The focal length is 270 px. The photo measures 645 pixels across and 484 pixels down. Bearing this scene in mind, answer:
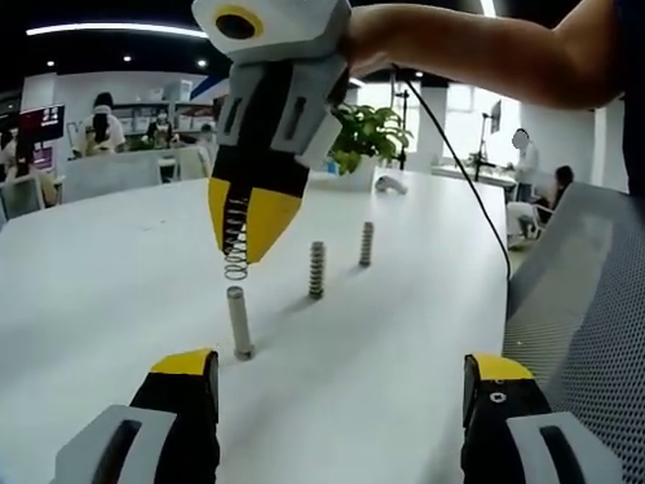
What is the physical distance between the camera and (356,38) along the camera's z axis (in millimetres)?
142

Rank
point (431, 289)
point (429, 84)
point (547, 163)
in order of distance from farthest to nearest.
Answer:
point (429, 84) → point (547, 163) → point (431, 289)

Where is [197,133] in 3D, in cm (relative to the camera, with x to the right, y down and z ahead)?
(-206.2, -170.1, 384.9)

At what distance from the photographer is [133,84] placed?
316.7cm

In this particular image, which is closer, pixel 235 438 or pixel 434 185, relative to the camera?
pixel 235 438

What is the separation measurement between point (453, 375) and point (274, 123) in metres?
0.21

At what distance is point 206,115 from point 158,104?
0.91 m

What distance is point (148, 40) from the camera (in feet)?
9.31

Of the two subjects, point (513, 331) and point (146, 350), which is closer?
point (146, 350)

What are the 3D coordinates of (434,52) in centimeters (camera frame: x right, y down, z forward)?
(8.6, -15.0, 16.5)

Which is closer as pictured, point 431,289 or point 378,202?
point 431,289

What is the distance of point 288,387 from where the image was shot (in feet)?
0.55

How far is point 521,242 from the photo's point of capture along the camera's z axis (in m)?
2.43

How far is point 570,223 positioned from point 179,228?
2.069ft

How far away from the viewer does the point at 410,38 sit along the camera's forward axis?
0.16 meters

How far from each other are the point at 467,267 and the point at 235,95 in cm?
37.0

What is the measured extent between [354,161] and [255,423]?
829 millimetres

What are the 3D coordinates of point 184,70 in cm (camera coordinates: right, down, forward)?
(-249.3, -290.6, 362.6)

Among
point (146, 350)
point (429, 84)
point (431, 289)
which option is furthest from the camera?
point (429, 84)

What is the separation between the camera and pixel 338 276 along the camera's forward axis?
33.2cm

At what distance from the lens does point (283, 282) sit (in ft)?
1.02

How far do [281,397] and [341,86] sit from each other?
198mm

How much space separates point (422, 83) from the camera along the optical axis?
4.30 metres
